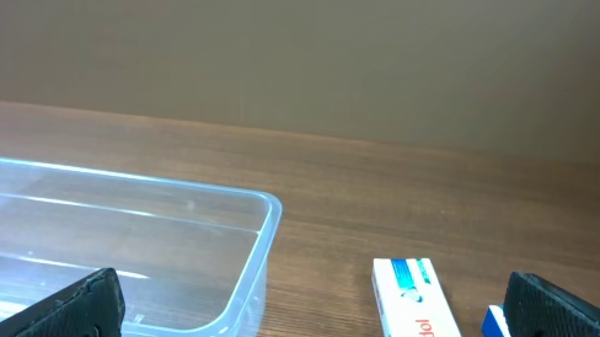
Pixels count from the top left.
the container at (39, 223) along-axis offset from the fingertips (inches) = 7.8
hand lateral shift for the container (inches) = left 9.3
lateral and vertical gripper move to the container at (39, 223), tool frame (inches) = left 9.3, down 4.9
